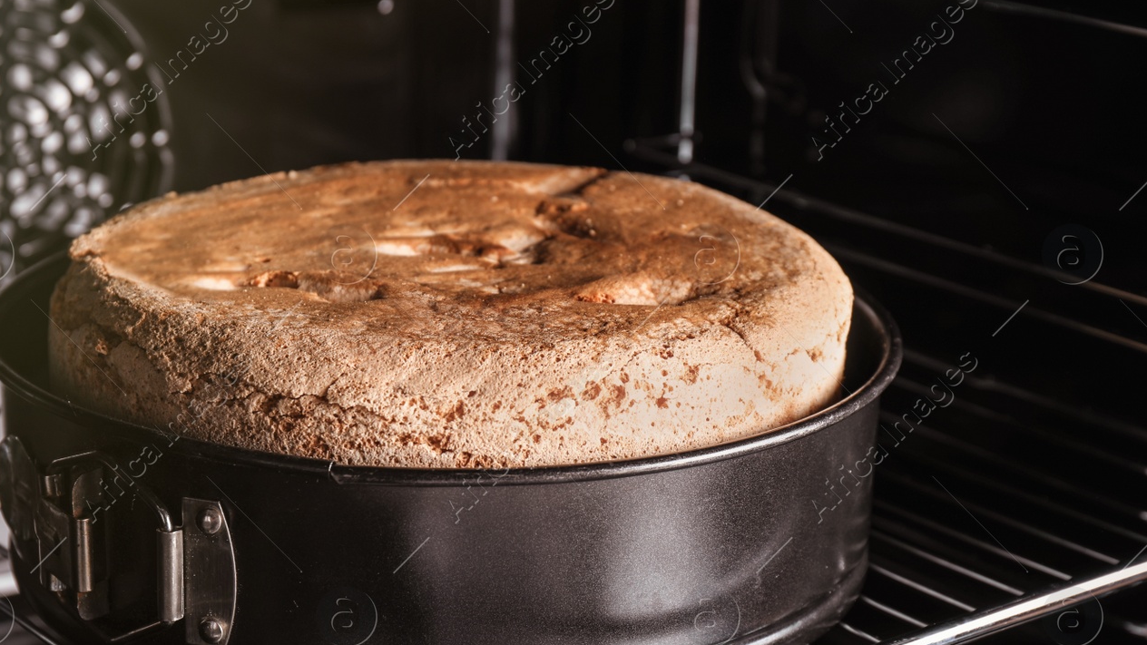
**Question:** From the camera, how far is the oven fan cover near (5, 141)?
[1] 9.4cm [2] 39.8cm [3] 19.3cm [4] 81.8cm
**Answer:** [4]

**Question:** depth from camera for the black nonstick cake pan near (430, 549)
[1] 102.8cm [2] 59.2cm [3] 34.1cm [4] 178.6cm
**Answer:** [2]

**Question:** What is the depth value of the cake near (450, 317)?
[1] 6.2cm [2] 29.1cm [3] 13.4cm [4] 62.9cm
**Answer:** [4]

**Question:** Give me the depth of the metal buckle on pan near (83, 540).
[1] 15.1cm [2] 30.7cm [3] 62.6cm [4] 7.4cm
**Answer:** [3]

